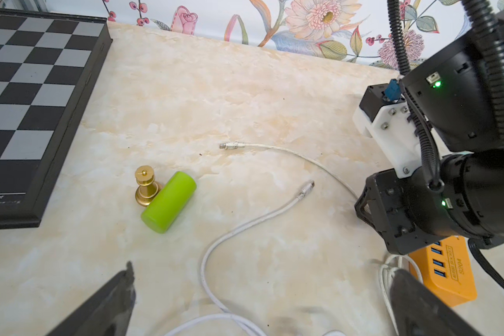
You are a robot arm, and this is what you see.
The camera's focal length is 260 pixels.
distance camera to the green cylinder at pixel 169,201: 10.6 inches
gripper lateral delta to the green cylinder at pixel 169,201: left 3.8 inches
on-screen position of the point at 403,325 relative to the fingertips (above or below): below
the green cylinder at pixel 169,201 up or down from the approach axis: down
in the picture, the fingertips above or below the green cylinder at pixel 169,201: below
